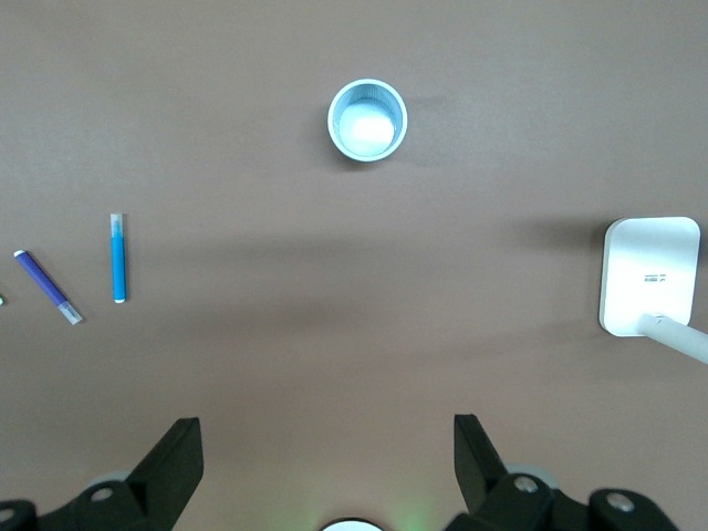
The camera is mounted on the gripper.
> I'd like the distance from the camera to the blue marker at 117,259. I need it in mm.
616 mm.
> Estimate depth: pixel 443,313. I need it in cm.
62.6 cm.
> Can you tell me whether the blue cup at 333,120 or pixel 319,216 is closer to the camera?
The blue cup at 333,120.
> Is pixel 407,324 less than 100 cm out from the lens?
Yes.
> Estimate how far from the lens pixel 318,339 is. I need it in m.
0.640 m.
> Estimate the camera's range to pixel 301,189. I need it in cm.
59.7 cm.
